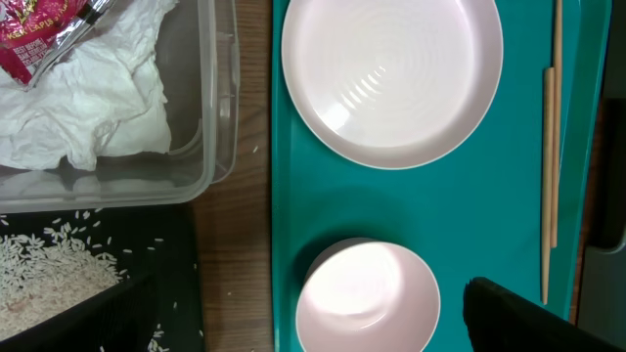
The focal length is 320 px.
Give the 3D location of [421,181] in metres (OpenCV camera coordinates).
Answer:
(0.100, 0.004, 0.295)

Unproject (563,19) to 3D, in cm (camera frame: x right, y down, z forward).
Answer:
(23.3, -14.7, 29.3)

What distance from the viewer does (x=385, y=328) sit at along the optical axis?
0.977 feet

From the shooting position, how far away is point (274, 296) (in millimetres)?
287

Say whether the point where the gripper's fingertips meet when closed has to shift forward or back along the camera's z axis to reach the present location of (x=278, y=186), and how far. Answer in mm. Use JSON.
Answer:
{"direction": "forward", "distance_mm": 178}

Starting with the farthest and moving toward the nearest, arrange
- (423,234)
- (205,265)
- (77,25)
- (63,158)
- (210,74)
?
(423,234) → (205,265) → (63,158) → (77,25) → (210,74)

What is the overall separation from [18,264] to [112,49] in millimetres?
189

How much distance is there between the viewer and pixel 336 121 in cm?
27.3

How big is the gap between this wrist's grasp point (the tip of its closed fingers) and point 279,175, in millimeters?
184

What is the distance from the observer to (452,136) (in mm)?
285

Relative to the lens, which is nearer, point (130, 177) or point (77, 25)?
point (77, 25)

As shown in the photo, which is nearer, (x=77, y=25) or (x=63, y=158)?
(x=77, y=25)

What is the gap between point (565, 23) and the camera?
0.963ft

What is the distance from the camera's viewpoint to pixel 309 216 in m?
0.285

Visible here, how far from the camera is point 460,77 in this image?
0.934ft

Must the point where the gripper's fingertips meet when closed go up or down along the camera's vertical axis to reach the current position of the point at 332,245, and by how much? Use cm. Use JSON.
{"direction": "down", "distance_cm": 2.9}

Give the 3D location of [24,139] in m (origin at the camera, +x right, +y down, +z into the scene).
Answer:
(-0.196, -0.026, 0.214)

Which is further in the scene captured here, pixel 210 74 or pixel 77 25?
pixel 77 25

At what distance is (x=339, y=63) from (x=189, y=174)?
0.508 feet

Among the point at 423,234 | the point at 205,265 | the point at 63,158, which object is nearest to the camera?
the point at 63,158

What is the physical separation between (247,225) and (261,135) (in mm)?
80

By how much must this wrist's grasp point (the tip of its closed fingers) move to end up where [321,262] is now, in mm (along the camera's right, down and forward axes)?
(7, 38, 172)

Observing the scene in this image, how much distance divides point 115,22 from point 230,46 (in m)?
0.080

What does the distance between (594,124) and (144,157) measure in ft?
1.336

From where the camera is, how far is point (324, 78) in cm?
26.6

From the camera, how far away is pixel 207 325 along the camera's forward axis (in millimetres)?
289

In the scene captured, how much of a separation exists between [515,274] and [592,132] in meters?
0.157
